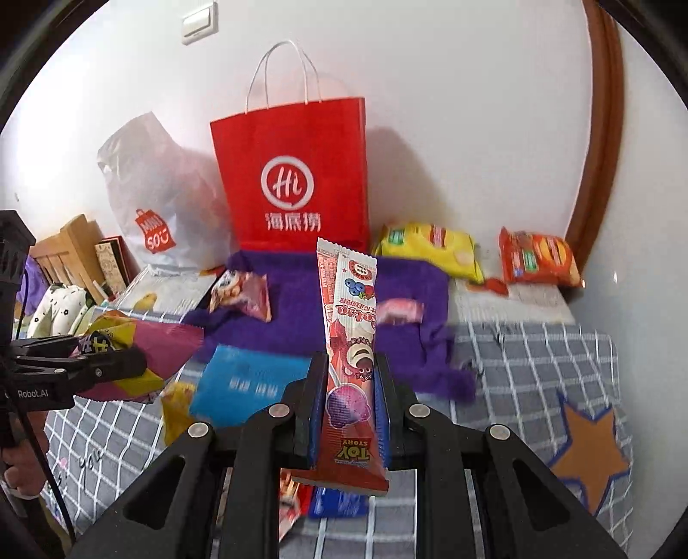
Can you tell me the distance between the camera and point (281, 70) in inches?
12.96

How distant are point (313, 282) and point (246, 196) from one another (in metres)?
0.177

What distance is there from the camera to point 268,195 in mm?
374

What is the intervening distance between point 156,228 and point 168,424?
35.2cm

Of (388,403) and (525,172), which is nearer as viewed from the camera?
(388,403)

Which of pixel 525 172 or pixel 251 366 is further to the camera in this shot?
pixel 525 172

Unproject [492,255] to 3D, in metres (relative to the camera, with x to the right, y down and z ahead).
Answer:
(0.291, -0.076, 0.480)

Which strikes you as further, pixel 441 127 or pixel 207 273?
pixel 207 273

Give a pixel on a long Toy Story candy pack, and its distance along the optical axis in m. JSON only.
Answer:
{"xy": [351, 357], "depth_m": 0.111}

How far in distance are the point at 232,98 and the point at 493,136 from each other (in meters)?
0.485

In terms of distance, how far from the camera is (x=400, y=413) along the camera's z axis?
7.8 centimetres

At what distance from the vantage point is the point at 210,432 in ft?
0.211

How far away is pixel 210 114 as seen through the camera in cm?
38.1

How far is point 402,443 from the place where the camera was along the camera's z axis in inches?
2.69

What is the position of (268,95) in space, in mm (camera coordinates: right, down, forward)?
(-144, -351, 361)

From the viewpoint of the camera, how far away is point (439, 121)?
14.45 inches

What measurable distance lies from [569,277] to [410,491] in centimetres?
46.7

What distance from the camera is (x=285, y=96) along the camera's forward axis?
14.27 inches
